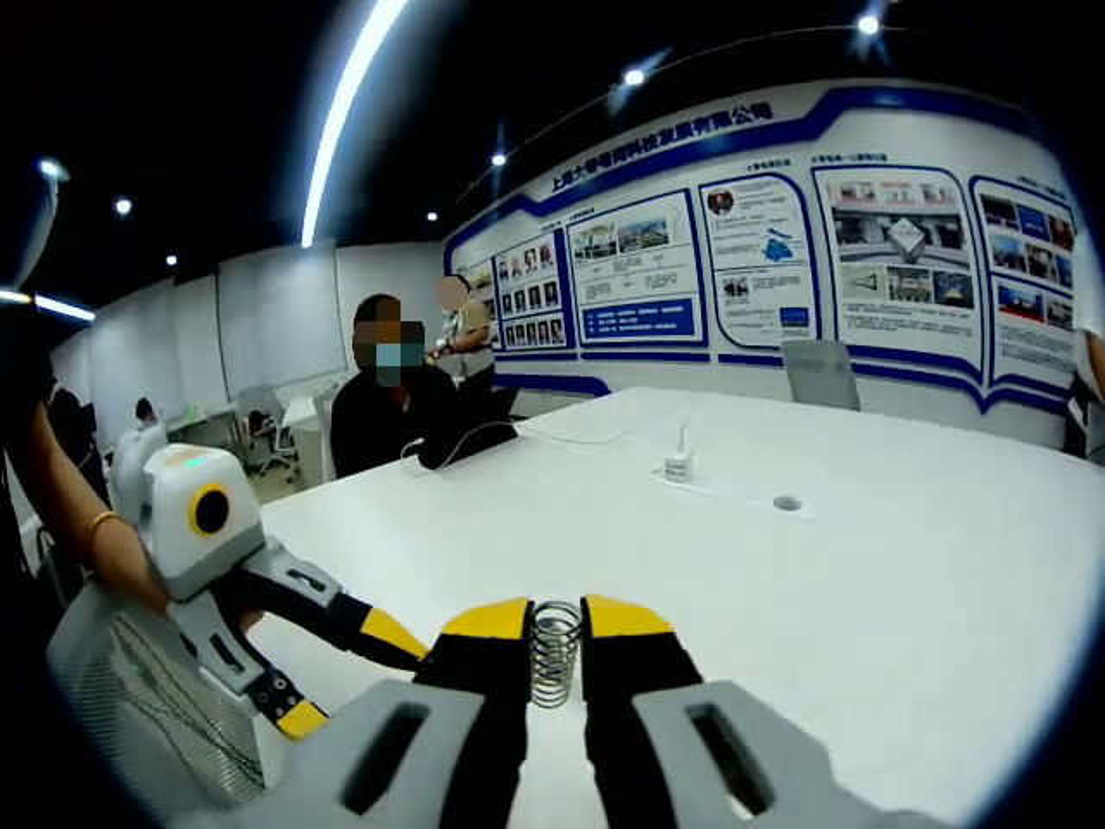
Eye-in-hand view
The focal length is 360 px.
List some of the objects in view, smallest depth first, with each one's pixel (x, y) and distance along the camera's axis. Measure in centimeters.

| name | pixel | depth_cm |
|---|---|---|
| white power adapter | [677, 465] | 50.1 |
| gray mesh chair | [819, 372] | 114.1 |
| gray mesh chair | [275, 448] | 309.3 |

